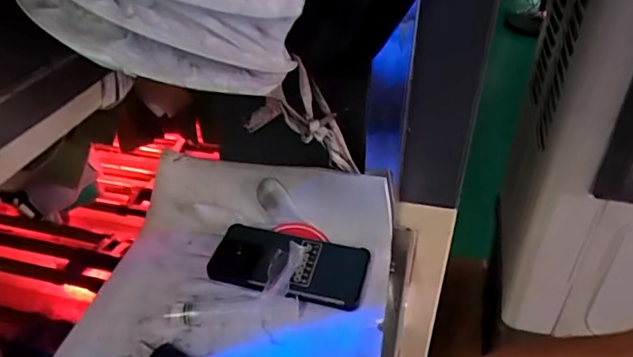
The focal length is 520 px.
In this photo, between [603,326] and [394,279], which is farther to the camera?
[603,326]

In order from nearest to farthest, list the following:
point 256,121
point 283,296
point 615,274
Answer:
point 283,296
point 256,121
point 615,274

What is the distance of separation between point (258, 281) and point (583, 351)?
29.7 centimetres

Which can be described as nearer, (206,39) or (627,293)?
(206,39)

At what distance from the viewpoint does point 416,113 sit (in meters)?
0.552

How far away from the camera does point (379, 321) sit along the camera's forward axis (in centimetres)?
52.6

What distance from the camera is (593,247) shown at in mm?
703

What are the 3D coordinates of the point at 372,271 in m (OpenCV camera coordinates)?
(0.061, 0.101, 0.572)

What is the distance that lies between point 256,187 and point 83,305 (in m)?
0.376

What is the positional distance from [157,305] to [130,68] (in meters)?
0.280

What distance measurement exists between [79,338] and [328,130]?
31.0 centimetres

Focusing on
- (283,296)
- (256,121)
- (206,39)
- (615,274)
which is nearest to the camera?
(206,39)

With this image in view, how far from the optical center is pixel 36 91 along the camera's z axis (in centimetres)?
42.1

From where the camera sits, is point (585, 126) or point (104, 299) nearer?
point (104, 299)

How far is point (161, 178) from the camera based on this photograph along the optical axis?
63.0cm

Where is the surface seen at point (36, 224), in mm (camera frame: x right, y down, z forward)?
(-372, 62, 683)

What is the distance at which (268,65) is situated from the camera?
392 millimetres

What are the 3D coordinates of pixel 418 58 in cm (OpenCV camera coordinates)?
(9.6, -11.4, 49.4)

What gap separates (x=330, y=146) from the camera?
1.749 ft

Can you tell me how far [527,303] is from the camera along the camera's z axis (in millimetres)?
792

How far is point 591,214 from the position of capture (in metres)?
0.672

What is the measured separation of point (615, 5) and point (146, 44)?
47.9 centimetres

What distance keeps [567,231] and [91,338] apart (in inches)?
23.28
